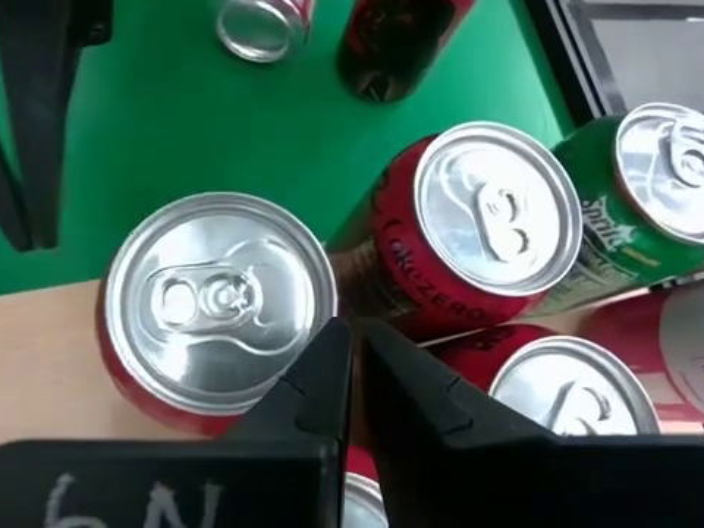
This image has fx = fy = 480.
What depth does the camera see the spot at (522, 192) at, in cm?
Depth: 14.7 centimeters.
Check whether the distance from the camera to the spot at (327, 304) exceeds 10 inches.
No.
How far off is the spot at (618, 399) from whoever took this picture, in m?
About 0.139 meters from the camera.
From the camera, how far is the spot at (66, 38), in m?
Depth: 0.119 meters.
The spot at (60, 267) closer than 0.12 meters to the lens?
No.
